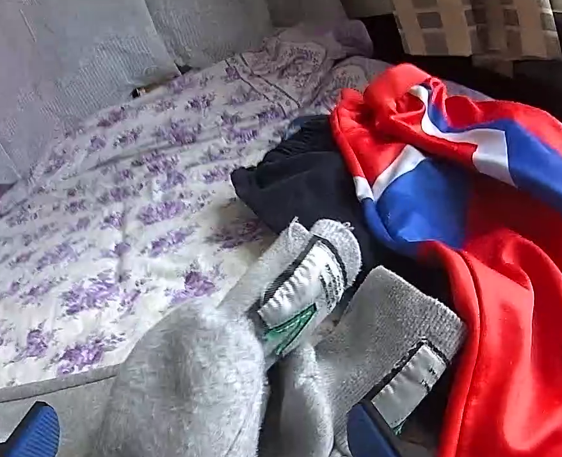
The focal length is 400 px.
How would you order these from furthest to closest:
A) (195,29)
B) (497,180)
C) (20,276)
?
(195,29) → (20,276) → (497,180)

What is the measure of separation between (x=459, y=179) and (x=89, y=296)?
13.37 inches

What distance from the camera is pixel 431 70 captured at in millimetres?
642

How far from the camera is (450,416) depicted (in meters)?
0.113

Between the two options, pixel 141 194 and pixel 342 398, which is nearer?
pixel 342 398

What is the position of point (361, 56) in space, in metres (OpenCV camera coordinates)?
(0.179, -0.360, 0.761)

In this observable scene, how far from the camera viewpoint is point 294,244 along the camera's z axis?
0.165 m

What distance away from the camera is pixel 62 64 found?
72.7cm

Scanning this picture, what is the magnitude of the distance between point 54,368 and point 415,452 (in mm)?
277

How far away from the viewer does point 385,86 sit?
40.9 centimetres

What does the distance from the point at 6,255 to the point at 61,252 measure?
18.3 centimetres

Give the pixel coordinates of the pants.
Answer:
(175,438)

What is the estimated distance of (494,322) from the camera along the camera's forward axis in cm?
12.6

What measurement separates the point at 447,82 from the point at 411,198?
447mm

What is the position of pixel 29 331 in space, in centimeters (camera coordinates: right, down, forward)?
(-24.0, 9.3, 31.3)

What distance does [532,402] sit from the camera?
122 millimetres

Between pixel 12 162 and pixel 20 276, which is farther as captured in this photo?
pixel 12 162

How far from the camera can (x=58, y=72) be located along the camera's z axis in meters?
0.733

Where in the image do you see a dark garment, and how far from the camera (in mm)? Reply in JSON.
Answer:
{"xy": [303, 189], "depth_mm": 328}
